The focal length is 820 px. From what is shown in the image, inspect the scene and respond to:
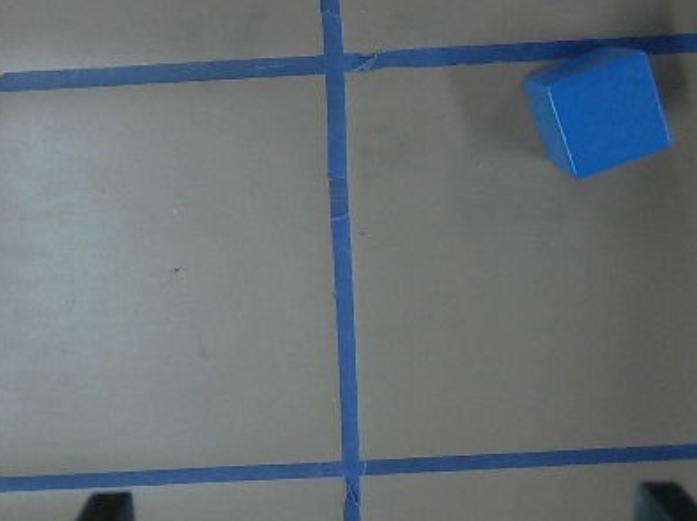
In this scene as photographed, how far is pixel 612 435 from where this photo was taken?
0.495 m

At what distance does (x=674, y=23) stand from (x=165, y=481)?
0.382 metres

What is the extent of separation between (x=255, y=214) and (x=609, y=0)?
0.216 meters

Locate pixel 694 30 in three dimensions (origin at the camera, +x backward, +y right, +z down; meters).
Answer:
(-0.425, 0.179, -0.119)

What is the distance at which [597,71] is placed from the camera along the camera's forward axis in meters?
0.381

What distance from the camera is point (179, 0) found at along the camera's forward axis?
0.411m

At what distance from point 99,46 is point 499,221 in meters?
0.233

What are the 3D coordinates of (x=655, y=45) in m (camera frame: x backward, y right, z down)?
(-0.427, 0.159, -0.112)

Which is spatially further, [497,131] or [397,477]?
[397,477]

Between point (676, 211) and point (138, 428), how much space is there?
32.8cm

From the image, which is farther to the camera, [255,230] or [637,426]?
[637,426]

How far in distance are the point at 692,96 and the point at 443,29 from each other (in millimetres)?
137

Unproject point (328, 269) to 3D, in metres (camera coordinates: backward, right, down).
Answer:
(-0.457, -0.011, 0.005)

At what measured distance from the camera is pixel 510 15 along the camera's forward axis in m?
0.419

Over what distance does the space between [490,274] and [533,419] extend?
94 mm

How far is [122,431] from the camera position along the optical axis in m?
0.483

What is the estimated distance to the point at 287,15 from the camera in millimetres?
415

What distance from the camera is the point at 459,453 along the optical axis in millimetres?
495

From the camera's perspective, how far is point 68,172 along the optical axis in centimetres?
43.5

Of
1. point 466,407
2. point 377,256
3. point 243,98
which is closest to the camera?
point 243,98

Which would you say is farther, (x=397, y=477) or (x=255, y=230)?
(x=397, y=477)

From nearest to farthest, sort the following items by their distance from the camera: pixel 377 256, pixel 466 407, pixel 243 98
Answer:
pixel 243 98, pixel 377 256, pixel 466 407

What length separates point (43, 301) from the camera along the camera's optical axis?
45.6 centimetres
